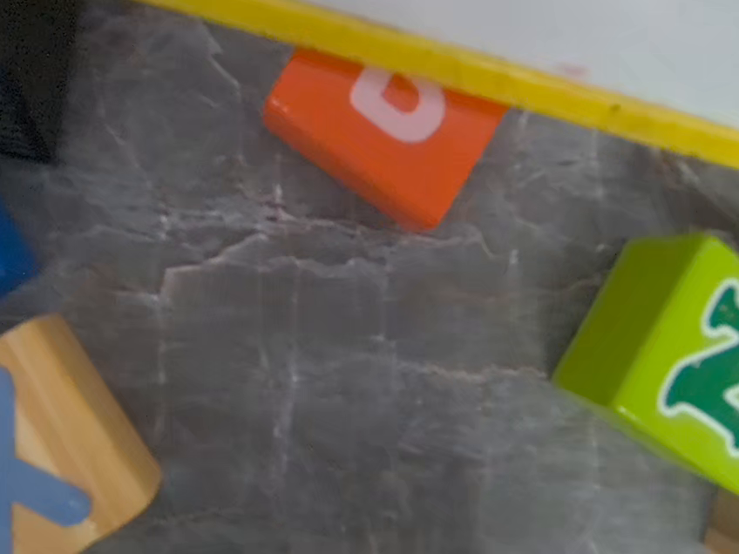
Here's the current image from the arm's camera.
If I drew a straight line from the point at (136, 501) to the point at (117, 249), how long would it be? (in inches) Approximately 1.4 inches.
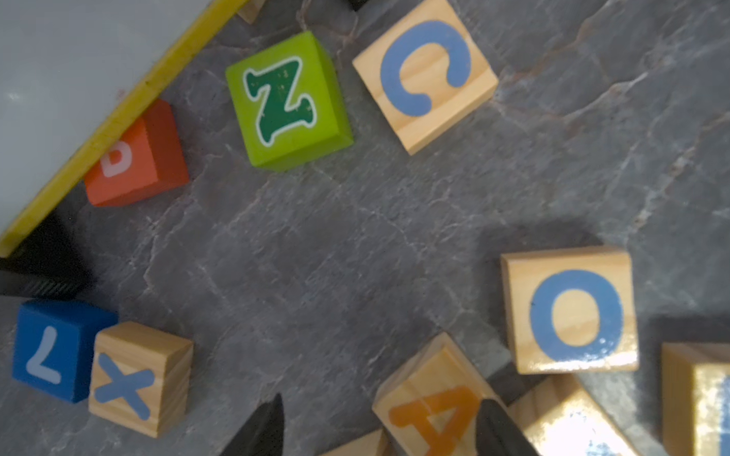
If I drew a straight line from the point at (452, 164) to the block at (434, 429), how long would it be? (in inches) Approximately 2.9 inches.
